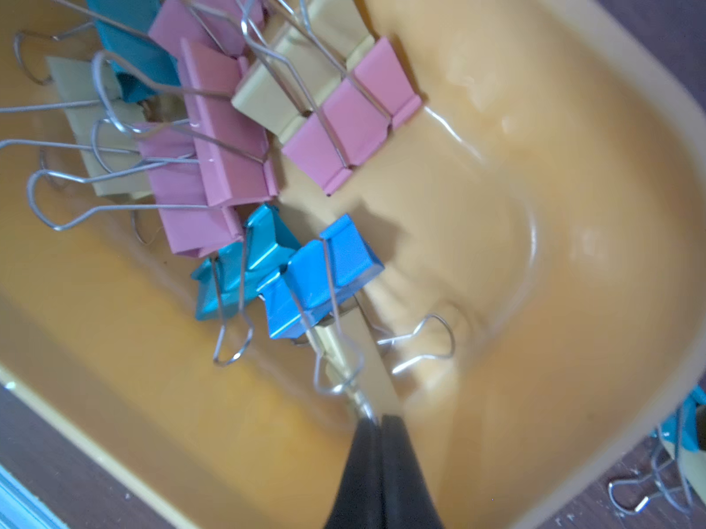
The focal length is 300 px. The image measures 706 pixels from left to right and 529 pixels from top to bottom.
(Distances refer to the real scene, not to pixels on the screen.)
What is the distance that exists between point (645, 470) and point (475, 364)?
100 millimetres

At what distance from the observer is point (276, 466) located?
0.12m

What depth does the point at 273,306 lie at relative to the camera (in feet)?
0.42

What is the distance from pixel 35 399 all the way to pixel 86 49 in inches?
4.97

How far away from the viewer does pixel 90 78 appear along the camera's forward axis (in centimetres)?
12.4

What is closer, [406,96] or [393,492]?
[393,492]

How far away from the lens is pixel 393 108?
116mm

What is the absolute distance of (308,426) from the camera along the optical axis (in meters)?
0.14

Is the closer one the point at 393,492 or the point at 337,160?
the point at 393,492

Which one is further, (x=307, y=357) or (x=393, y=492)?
(x=307, y=357)

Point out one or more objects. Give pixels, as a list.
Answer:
- storage box [687,206]
- yellow clip [334,336]

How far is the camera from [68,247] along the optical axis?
12.9cm

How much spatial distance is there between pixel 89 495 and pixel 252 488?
0.549 feet

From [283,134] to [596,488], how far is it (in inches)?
8.44

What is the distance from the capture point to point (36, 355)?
3.87 inches

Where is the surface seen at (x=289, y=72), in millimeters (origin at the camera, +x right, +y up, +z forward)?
(-22, 63, 106)

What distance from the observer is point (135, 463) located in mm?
96

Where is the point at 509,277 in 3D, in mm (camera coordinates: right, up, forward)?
(69, -6, 129)
